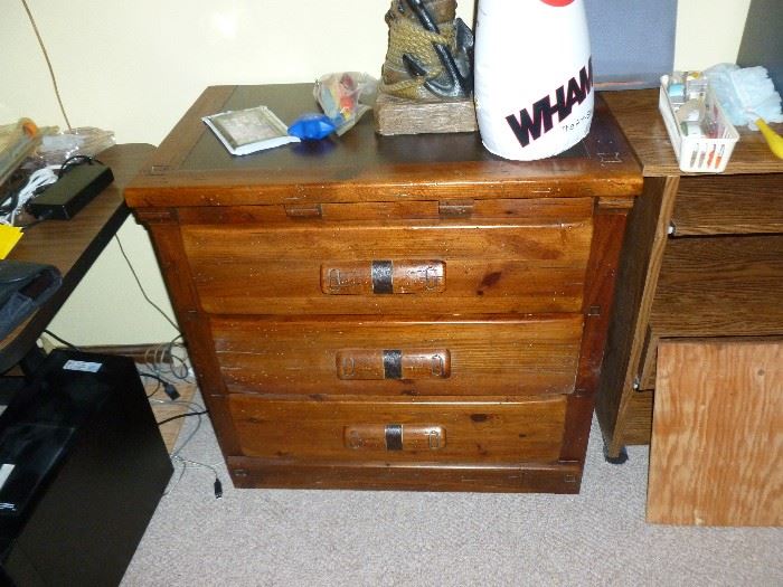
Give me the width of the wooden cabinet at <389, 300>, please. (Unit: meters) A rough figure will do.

About 0.75 meters.

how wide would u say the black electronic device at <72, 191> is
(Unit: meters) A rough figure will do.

About 0.07 meters.

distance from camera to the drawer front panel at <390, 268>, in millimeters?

About 1633 millimeters.

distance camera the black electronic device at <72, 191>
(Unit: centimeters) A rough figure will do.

About 177 centimeters.

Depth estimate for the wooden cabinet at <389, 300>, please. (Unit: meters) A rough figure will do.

About 1.68 meters.

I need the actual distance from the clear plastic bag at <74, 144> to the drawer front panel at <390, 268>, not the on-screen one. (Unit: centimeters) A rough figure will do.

About 70 centimeters.

